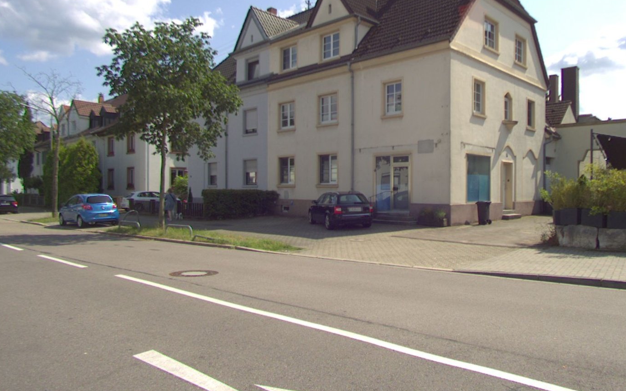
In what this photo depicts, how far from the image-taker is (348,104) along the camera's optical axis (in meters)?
21.6

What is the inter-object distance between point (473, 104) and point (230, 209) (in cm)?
1319

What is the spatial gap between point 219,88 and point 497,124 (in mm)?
12434

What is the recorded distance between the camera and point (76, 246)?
46.1 feet

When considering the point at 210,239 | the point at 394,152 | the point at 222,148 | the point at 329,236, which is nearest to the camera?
the point at 210,239

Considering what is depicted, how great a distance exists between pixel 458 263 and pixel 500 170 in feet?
40.8

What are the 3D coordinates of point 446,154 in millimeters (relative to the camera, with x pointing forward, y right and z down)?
(17656, 5331, -1594)

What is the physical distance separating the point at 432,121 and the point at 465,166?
7.41 feet

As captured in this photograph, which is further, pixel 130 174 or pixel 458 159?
pixel 130 174

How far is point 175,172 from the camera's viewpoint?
40556 mm

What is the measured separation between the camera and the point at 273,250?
42.8 ft

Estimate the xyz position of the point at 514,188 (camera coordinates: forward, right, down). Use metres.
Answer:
(21.74, 9.98, -0.31)

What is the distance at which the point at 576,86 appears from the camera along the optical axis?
110ft

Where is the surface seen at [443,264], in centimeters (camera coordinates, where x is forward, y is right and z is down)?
(979, 288, 146)

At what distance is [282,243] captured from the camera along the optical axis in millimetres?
13391

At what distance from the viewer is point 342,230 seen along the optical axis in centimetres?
1750

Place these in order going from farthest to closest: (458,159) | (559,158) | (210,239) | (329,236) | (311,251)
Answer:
(559,158) → (458,159) → (329,236) → (210,239) → (311,251)

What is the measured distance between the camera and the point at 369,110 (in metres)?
20.6

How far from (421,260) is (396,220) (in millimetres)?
8451

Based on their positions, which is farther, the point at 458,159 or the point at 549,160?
the point at 549,160

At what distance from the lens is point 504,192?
21.6 metres

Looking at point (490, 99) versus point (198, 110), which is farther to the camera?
point (490, 99)

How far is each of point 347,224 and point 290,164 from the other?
30.4 ft
